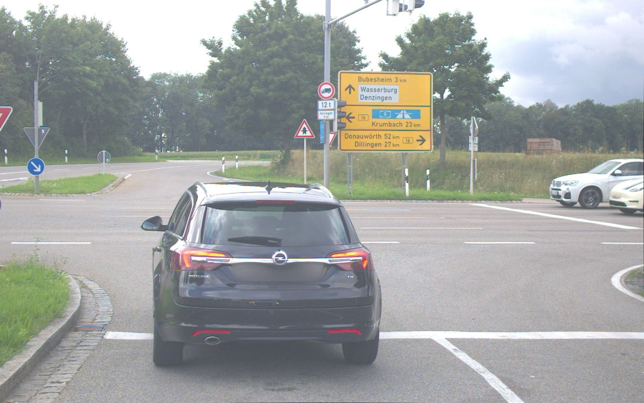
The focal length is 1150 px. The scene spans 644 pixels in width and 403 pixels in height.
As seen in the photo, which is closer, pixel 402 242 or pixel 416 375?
pixel 416 375

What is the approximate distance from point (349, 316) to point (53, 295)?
4.79 meters

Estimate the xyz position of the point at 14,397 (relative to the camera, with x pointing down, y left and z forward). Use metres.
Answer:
(1.34, 2.06, 7.77)

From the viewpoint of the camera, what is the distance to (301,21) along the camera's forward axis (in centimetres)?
7089

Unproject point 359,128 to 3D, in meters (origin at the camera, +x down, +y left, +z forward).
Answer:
(-2.39, -1.38, 40.22)

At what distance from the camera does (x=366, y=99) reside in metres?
40.2

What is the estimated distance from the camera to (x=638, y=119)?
17252 mm

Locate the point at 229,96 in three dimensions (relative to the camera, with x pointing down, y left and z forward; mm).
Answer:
(-6087, 5462, 69740)

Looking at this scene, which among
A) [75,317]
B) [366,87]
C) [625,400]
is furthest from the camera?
[366,87]

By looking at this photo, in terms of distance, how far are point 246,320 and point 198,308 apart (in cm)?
36

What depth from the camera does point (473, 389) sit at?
8.43 metres

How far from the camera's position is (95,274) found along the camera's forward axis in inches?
648

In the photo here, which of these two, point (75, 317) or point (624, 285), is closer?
point (75, 317)

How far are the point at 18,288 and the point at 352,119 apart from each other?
28.1m

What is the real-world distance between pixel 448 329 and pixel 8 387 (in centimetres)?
527

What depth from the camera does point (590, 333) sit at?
37.9 ft

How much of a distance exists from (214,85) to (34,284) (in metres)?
57.8

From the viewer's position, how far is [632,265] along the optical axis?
19882mm

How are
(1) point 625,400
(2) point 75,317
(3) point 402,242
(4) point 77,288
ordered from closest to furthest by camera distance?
(1) point 625,400
(2) point 75,317
(4) point 77,288
(3) point 402,242

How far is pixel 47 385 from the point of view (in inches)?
329

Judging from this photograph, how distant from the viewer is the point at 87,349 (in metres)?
10.1

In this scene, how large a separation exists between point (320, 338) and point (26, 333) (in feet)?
8.37
